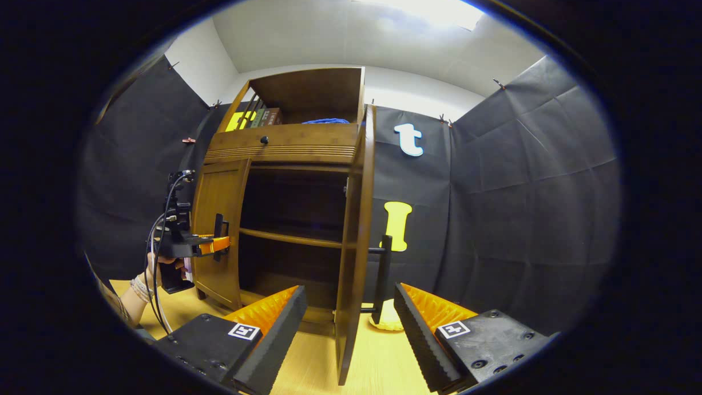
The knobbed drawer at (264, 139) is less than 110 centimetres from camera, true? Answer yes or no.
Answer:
Yes
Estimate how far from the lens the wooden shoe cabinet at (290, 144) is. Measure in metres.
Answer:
0.495 metres
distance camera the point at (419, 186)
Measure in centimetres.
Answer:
105.6 centimetres
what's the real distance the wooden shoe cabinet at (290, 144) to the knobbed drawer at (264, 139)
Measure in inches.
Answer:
3.6 inches
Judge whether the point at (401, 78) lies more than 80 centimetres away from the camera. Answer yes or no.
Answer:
Yes
